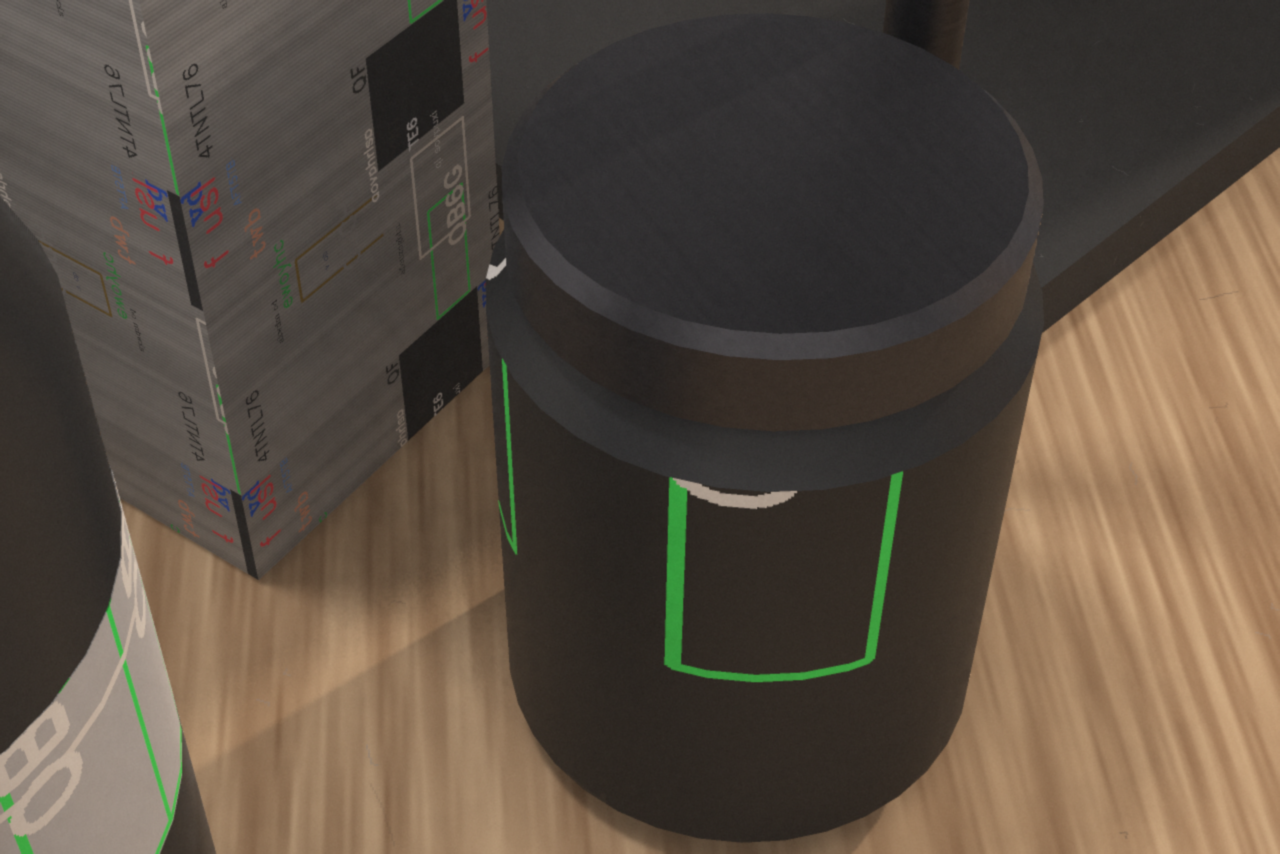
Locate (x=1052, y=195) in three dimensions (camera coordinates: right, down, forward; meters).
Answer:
(0.076, -0.043, 0.363)

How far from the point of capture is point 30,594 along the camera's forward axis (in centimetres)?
15.0

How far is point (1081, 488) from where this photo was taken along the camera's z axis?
1.084 feet

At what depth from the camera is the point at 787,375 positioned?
0.701 ft

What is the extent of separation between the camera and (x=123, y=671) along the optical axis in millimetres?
170

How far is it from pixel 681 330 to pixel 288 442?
10.9 centimetres

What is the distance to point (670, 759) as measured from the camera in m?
0.264

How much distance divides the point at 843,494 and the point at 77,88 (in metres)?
0.114

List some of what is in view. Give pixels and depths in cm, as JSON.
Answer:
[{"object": "jar", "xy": [756, 414], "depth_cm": 21.8}]

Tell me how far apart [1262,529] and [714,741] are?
0.116m

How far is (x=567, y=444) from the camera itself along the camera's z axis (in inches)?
9.11

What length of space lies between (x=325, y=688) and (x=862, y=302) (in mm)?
124

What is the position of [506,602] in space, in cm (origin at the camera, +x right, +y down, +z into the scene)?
(-1.9, 2.5, 28.2)

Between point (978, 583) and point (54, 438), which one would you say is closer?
point (54, 438)

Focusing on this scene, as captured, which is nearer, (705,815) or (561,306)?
(561,306)

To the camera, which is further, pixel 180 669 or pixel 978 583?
pixel 180 669

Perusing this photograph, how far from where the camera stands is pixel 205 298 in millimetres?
272

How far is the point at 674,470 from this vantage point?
0.224 meters
